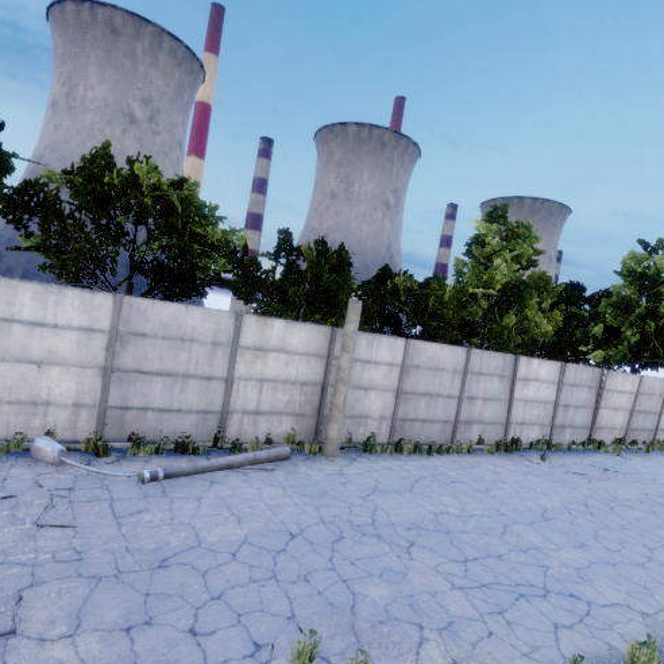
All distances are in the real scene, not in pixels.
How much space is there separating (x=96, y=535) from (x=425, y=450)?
35.4ft

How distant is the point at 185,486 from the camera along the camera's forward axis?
9198mm

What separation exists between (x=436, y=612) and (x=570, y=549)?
14.8ft

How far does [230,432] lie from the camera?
40.3 feet

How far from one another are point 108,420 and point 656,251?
2987 cm

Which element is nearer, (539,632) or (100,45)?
(539,632)

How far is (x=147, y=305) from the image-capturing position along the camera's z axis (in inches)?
432

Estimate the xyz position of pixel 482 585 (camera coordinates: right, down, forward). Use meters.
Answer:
(2.57, 4.33, 7.28)

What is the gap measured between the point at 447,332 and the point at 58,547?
53.1 feet

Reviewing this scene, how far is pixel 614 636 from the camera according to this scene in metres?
6.47

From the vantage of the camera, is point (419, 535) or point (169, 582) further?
point (419, 535)

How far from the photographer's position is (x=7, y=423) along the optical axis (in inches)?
389

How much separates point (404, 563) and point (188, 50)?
86.6m

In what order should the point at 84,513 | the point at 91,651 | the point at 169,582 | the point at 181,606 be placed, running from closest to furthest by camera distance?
1. the point at 91,651
2. the point at 181,606
3. the point at 169,582
4. the point at 84,513

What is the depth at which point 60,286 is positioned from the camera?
1004 cm

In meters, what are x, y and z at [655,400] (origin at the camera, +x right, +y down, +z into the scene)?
(16.97, 3.62, 22.38)

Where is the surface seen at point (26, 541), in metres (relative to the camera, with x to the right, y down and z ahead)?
(-4.58, 3.16, 6.50)

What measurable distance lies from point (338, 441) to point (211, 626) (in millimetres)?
7403

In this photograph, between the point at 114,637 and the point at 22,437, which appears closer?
the point at 114,637

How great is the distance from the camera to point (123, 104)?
223 ft

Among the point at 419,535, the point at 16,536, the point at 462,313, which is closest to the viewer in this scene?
the point at 16,536

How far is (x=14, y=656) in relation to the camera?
4.56 m

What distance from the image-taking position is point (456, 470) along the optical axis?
13.3 metres
